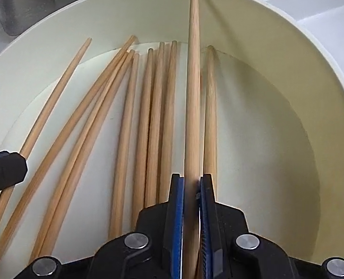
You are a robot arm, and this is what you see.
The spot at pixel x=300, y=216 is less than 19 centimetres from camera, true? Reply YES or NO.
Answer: YES
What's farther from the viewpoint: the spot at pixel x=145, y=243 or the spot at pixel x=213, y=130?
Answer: The spot at pixel x=213, y=130
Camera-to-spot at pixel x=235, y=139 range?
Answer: Around 18.4 centimetres
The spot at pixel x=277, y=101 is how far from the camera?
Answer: Around 18.8 centimetres
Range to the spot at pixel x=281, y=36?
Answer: Around 15.9 centimetres
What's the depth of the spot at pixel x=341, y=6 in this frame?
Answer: Around 24.3 centimetres
